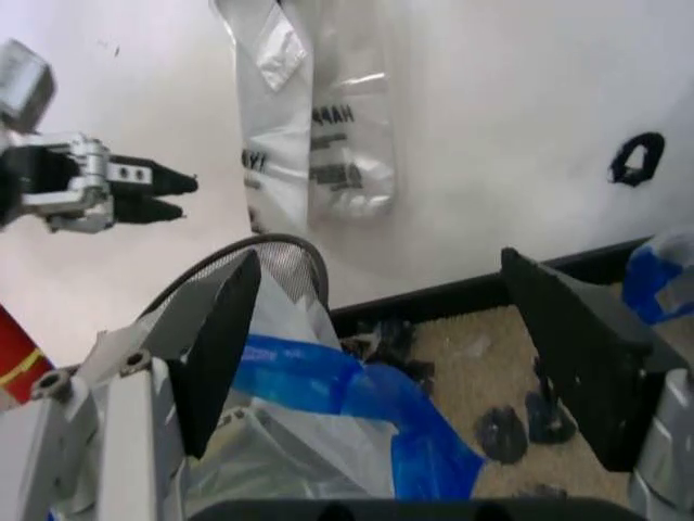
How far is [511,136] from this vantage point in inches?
21.47

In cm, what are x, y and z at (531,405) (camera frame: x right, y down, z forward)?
(33.0, 18.8, 61.3)

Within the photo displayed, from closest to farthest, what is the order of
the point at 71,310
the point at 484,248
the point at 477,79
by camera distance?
the point at 477,79 → the point at 484,248 → the point at 71,310

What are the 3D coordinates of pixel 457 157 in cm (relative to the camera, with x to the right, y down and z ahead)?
(18.4, -12.7, 57.2)

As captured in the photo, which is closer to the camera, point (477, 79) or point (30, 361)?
point (477, 79)

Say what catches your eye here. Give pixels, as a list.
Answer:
- trash bin [272,245]

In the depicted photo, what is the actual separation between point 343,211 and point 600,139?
1.343 ft

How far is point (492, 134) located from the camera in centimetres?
54.5

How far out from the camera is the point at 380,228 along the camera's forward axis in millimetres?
655

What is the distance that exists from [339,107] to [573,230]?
1.449 feet

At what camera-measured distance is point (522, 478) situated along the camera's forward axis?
56.2 centimetres

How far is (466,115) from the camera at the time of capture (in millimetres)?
536

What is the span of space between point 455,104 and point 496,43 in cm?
7.8

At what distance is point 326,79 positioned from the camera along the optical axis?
51.3 centimetres

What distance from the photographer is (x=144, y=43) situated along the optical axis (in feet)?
1.71

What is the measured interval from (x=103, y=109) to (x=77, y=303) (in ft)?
1.38

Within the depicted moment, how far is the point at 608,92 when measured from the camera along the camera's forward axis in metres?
0.50

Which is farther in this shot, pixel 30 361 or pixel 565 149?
pixel 30 361
